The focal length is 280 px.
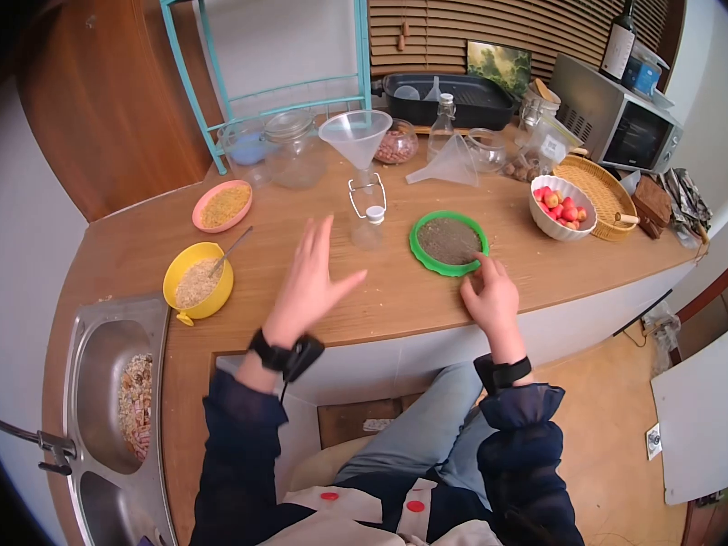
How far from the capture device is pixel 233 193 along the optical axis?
52.0cm

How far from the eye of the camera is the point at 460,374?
61.2 centimetres

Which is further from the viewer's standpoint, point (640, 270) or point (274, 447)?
point (640, 270)

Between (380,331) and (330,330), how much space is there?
0.07 meters

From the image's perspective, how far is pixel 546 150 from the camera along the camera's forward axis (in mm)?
462

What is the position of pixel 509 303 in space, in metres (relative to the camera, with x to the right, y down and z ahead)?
(0.202, 0.043, 0.351)

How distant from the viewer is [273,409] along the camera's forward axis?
0.33 metres

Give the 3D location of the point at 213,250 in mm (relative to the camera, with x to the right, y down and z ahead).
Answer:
(-248, -36, 412)

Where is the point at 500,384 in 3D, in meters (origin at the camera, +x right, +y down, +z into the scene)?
(0.182, 0.152, 0.322)

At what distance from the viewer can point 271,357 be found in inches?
11.42

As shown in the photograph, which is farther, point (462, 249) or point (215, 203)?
point (215, 203)

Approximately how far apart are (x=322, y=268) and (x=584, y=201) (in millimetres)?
506

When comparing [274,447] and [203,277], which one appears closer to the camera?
[274,447]

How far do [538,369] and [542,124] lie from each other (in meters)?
1.11

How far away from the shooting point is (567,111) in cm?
59.2

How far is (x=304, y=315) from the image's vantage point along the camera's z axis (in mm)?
305

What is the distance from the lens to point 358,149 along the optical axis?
32.6cm

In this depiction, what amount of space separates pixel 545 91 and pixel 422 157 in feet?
1.54

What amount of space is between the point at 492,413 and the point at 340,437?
765mm

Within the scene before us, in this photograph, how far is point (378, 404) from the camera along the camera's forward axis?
3.254ft

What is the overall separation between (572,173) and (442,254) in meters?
0.50
